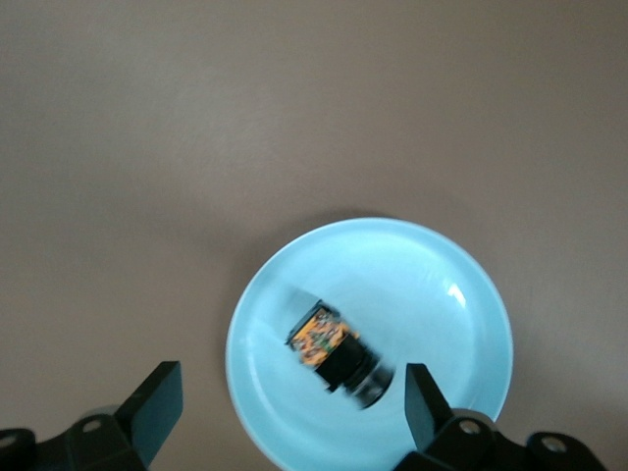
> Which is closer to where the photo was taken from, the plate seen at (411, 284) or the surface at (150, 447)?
surface at (150, 447)
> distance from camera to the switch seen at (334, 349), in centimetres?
23
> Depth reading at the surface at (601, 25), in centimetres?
25
